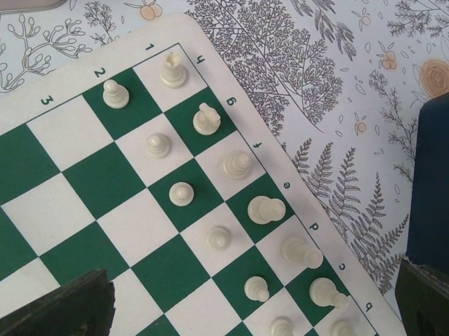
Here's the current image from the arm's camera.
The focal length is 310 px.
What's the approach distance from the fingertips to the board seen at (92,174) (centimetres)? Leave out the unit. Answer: 10.4
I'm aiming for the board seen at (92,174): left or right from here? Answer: left
